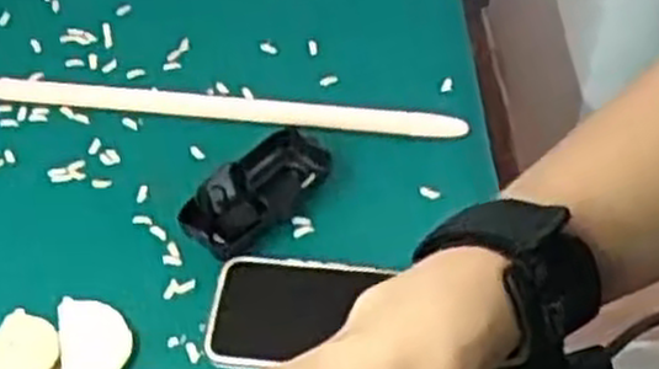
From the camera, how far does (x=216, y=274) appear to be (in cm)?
61.5

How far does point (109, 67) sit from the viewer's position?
745mm

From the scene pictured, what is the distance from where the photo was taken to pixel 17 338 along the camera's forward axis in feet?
1.917

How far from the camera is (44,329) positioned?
590mm

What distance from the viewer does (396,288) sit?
0.309 meters

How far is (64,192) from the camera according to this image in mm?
671

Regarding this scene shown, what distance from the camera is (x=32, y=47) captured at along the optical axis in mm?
768

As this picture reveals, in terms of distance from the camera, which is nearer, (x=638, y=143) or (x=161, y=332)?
(x=638, y=143)

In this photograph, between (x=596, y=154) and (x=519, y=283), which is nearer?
(x=519, y=283)

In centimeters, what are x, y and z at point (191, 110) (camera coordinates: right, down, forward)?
(-10.3, -5.6, 70.6)

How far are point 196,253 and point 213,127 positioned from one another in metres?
0.117

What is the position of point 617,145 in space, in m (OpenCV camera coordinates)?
(0.099, -0.013, 0.332)

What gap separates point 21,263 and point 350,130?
24.7cm

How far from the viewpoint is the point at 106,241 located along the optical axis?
2.102 ft

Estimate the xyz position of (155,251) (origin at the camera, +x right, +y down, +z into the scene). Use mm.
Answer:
(-117, 45, 635)

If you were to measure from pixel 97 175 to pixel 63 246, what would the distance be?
2.56 inches

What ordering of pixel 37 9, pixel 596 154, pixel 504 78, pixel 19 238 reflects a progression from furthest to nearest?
pixel 504 78 → pixel 37 9 → pixel 19 238 → pixel 596 154

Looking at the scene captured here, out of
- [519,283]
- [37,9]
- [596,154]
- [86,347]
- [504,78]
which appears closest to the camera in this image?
[519,283]

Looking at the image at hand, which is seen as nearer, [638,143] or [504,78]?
[638,143]

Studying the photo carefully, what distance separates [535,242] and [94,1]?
591 millimetres

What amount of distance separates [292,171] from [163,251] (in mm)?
103

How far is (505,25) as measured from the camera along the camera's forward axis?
1484 millimetres

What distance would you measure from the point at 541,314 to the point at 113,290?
37.3 cm
